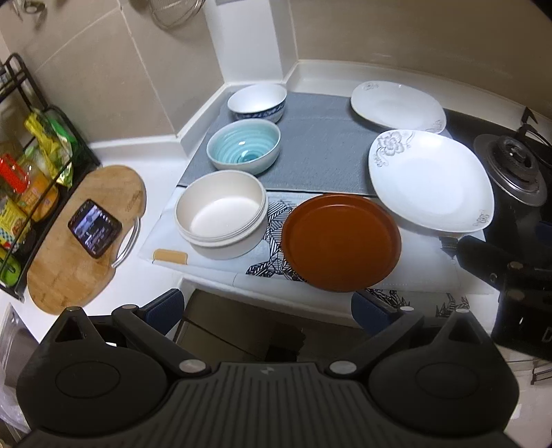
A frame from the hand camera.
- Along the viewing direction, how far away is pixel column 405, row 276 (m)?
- Close to 0.268 m.
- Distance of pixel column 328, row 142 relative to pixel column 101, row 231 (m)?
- Estimated: 0.423 m.
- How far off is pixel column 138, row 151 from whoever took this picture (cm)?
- Close to 46.8 cm.
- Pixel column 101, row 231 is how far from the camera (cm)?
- Around 36.3 cm.
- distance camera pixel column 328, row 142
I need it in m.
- About 0.415 m from the camera.
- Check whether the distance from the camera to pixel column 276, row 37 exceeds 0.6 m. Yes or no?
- No.
